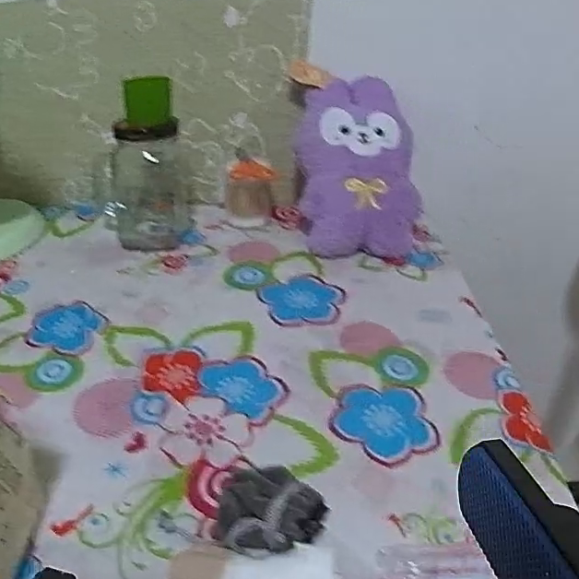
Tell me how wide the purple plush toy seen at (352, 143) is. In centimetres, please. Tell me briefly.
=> Probably around 12.1 centimeters.
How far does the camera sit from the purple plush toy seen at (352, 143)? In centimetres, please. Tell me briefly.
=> Around 59.9 centimeters.
